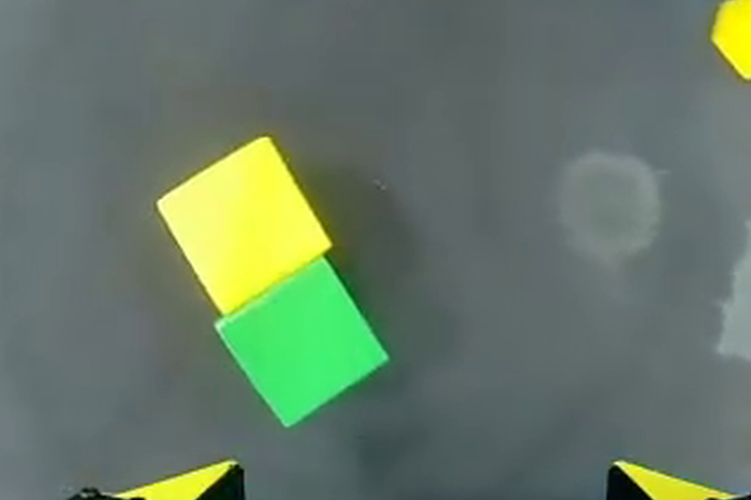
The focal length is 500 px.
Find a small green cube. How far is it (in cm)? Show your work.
Pixel: (299, 337)
Edges: (268, 290), (338, 394)
Apparent size = √((338 - 268)² + (394 - 290)²) = 125 px
Physical size ≈ 2.8 cm
Depth = focal length · physical size / apparent size = 500 · 2.8 / 125 = 11.2 cm
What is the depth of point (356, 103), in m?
0.14
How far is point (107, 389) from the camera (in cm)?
11.7
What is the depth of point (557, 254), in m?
0.16
